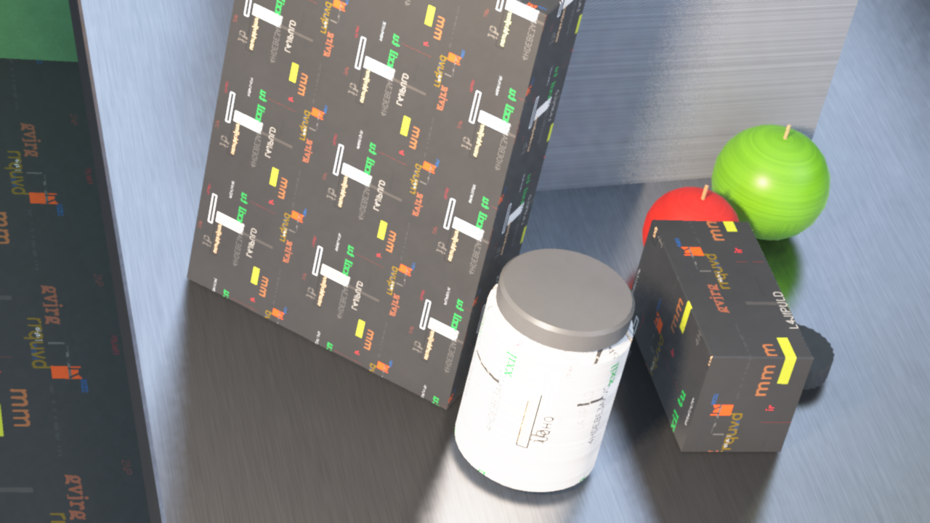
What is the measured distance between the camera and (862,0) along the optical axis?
2113 mm

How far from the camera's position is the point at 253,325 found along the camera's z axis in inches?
65.10

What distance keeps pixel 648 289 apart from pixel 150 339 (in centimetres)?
30.9

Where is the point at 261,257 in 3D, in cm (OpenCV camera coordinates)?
(-12.2, -0.2, 163.9)

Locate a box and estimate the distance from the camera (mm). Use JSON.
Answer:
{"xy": [718, 336], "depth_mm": 1610}

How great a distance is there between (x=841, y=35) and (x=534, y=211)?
0.789ft

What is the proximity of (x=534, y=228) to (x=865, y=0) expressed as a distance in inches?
17.91

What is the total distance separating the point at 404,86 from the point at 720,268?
25.5 cm

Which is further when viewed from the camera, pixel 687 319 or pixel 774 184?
pixel 774 184

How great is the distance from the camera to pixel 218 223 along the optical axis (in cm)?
164.3

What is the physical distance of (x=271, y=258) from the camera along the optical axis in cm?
163.6

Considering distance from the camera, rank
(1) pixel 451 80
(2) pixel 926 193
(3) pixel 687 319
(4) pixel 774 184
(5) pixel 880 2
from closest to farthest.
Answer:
(1) pixel 451 80 → (3) pixel 687 319 → (4) pixel 774 184 → (2) pixel 926 193 → (5) pixel 880 2

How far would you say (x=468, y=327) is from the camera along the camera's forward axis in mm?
1589

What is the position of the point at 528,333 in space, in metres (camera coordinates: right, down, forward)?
(0.035, 0.040, 1.517)

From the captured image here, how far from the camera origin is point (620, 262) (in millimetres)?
1779

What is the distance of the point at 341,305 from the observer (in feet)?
5.336

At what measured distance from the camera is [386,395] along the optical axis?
1626mm

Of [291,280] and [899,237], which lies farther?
[899,237]
